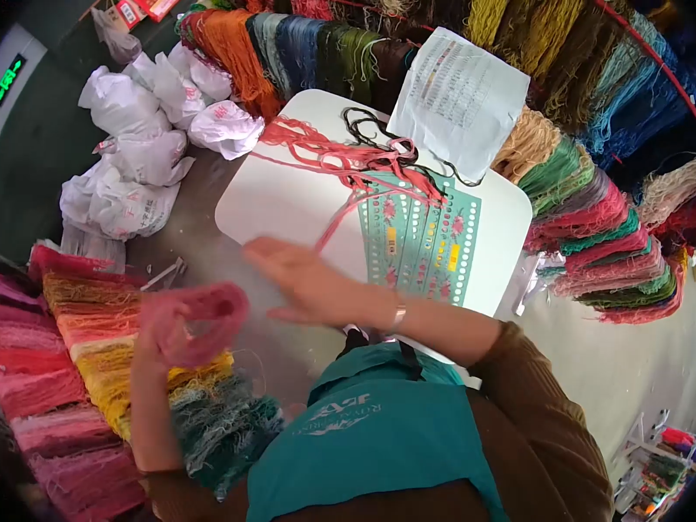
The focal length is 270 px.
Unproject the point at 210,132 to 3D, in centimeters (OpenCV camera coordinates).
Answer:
(-88.2, -81.9, 140.6)

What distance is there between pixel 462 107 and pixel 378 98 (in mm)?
215

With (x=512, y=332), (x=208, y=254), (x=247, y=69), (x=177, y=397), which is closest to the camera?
(x=512, y=332)

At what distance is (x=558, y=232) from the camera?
538 mm

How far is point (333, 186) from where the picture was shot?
0.48 m

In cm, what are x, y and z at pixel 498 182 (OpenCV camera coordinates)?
(30.6, -15.9, 46.7)

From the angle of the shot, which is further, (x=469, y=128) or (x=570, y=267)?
(x=570, y=267)

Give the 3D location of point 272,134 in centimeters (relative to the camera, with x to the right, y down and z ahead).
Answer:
(-16.2, -27.0, 51.1)

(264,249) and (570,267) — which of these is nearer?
(264,249)

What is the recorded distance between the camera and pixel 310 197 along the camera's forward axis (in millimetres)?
478

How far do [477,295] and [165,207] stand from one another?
183.6 cm

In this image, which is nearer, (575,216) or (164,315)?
(164,315)

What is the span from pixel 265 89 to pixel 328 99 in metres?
0.35

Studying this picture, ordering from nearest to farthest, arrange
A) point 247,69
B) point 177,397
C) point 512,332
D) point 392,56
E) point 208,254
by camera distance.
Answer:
point 512,332 < point 392,56 < point 177,397 < point 247,69 < point 208,254

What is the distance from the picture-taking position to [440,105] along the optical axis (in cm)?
40.0

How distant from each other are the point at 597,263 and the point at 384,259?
1.923 feet

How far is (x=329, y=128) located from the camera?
50.7 centimetres

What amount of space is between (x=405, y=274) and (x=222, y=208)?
38.0cm

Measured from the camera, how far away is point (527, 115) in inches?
13.36

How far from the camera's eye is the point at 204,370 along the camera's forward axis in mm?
787

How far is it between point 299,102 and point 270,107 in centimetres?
32.6

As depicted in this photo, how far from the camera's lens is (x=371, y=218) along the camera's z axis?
47.5 cm

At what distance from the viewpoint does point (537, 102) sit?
1.269 feet
